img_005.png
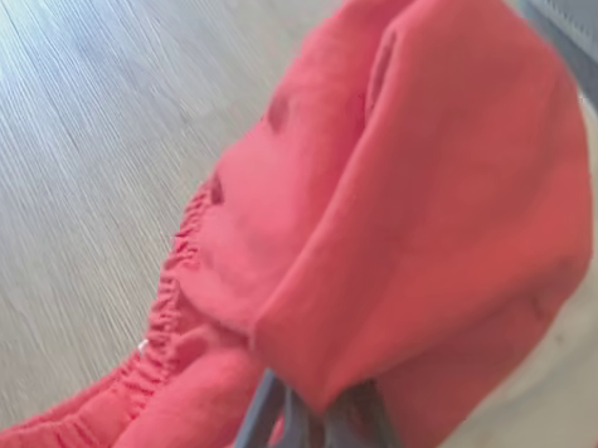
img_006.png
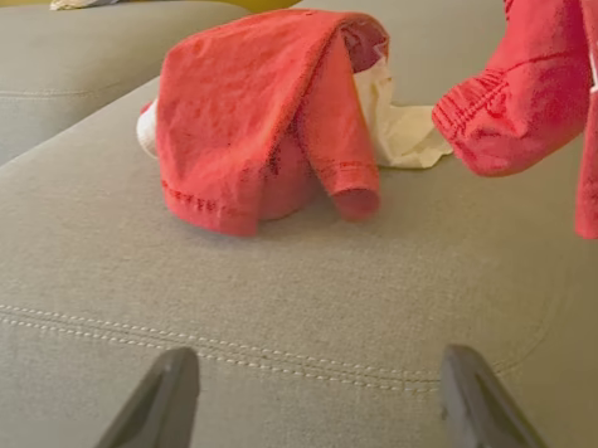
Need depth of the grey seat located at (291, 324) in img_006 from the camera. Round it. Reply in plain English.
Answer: Around 34 cm.
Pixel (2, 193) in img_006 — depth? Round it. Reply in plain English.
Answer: It's about 51 cm away.
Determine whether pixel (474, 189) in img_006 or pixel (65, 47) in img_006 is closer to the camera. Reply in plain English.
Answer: Pixel (474, 189) in img_006 sits closer.
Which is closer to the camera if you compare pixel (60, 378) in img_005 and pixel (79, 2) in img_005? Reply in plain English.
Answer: Pixel (60, 378) in img_005 is closer to the camera.
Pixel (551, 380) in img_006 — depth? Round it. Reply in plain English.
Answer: Approximately 32 cm.
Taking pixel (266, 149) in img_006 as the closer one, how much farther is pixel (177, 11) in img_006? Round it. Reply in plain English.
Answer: My estimate is 75 cm.
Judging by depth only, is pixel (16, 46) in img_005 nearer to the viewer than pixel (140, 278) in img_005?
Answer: No
